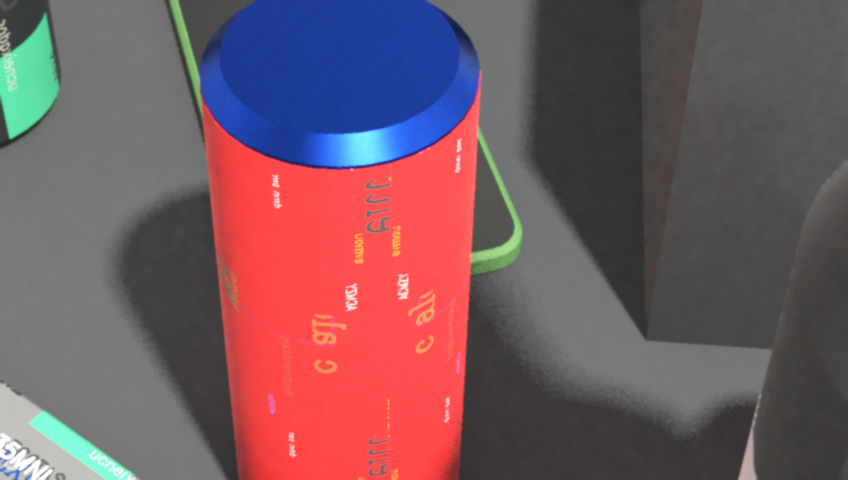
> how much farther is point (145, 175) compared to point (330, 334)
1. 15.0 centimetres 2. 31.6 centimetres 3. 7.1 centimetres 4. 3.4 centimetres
1. 15.0 centimetres
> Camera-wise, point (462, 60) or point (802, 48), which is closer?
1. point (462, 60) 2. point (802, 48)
1. point (462, 60)
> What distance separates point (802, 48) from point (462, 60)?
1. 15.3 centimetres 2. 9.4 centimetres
2. 9.4 centimetres
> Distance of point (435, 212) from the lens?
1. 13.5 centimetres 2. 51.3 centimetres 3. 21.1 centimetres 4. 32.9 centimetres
4. 32.9 centimetres
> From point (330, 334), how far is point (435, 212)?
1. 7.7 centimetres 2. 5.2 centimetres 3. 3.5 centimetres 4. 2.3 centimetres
3. 3.5 centimetres
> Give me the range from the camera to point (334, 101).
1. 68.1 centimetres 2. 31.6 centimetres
2. 31.6 centimetres
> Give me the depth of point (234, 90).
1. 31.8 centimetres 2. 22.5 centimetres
1. 31.8 centimetres
